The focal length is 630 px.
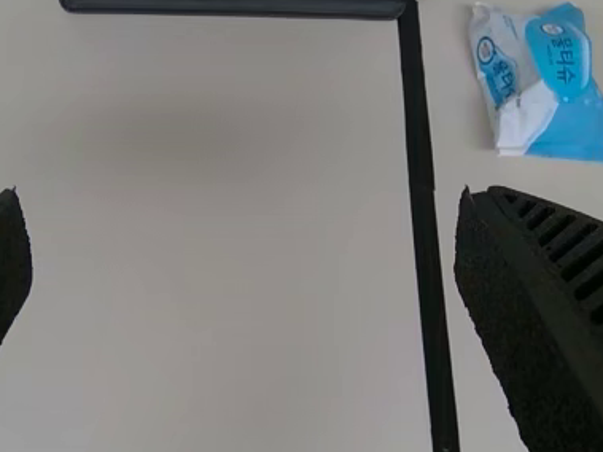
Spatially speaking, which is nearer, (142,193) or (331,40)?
(142,193)

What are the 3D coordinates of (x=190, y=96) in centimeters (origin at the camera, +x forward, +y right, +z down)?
(49.5, -9.0, -10.5)

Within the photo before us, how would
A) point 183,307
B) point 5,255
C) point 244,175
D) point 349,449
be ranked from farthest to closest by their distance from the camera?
point 244,175 > point 183,307 > point 349,449 > point 5,255

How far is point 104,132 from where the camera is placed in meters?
0.482

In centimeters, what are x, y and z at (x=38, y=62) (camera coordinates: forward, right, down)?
(50.2, -21.8, -13.5)

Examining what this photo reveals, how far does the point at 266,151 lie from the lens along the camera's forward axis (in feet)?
1.576

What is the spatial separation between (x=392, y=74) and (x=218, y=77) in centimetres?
14.3

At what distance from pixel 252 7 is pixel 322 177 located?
0.537 ft

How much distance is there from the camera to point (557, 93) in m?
0.441

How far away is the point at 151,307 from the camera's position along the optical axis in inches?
17.22

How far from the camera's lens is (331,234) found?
45.9 cm

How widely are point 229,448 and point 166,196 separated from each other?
180 millimetres

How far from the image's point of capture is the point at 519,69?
46.0 cm

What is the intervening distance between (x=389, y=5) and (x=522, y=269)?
469mm

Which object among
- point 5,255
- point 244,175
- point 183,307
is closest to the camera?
point 5,255

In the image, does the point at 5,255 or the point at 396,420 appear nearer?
the point at 5,255

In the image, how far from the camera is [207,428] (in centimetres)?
41.2

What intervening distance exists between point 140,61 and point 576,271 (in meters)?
0.472

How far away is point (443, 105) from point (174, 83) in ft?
0.716

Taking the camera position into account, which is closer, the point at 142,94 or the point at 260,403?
the point at 260,403

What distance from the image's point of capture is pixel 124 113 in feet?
1.601

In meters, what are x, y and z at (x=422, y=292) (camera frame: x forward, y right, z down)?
(0.447, 0.085, 0.045)

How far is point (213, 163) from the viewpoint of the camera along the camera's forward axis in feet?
1.561
